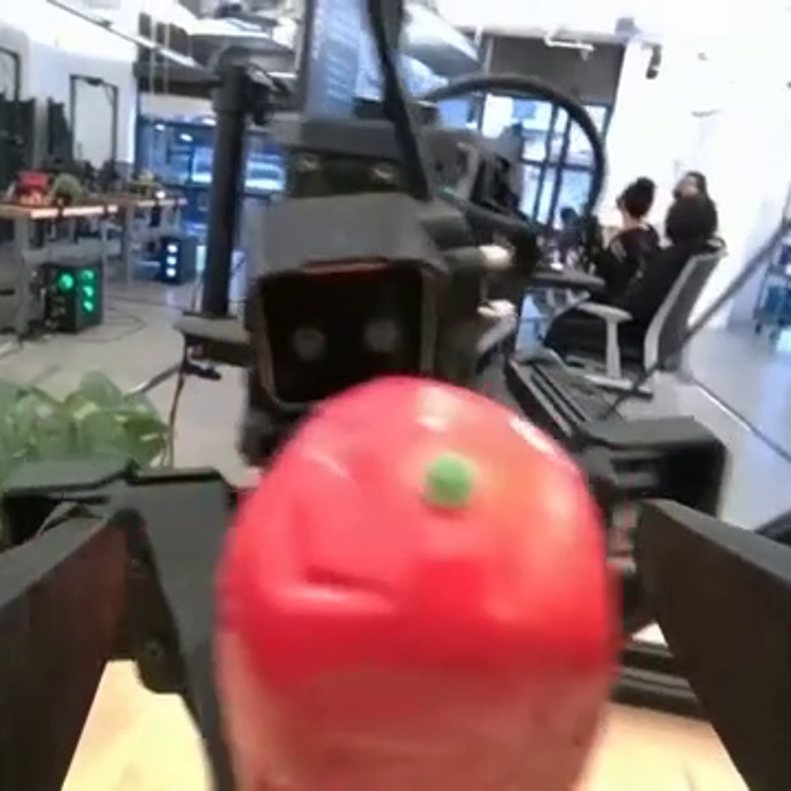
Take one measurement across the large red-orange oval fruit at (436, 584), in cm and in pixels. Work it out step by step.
True size ≈ 4.6 cm
Edges: (220, 584), (609, 584)
Size in pixels = 609 − 220 = 389 px
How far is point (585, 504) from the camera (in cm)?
8.6
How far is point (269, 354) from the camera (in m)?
0.181
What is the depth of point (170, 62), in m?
5.282
